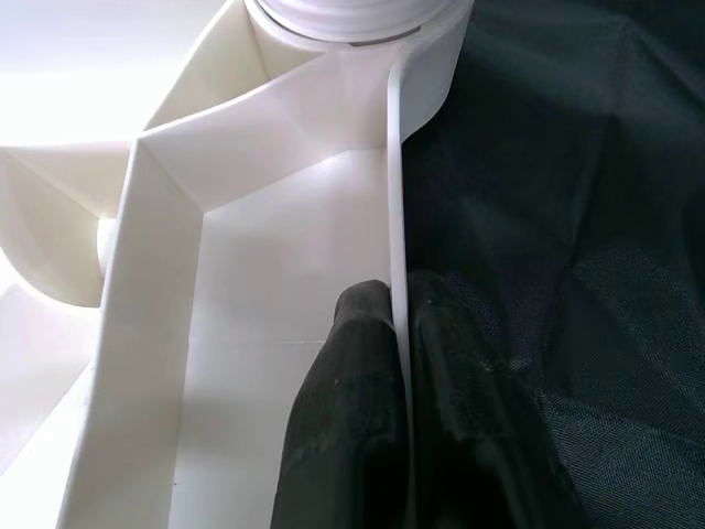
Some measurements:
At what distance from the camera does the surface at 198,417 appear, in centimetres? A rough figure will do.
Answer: About 13 centimetres.
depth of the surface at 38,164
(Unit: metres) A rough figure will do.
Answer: That's 0.15 metres.
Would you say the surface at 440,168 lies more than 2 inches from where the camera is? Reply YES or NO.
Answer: YES
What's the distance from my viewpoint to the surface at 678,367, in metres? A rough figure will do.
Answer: The depth is 0.12 metres.
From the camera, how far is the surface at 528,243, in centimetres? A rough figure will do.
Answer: Roughly 14 centimetres from the viewpoint.
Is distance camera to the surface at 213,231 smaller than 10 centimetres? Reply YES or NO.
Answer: NO
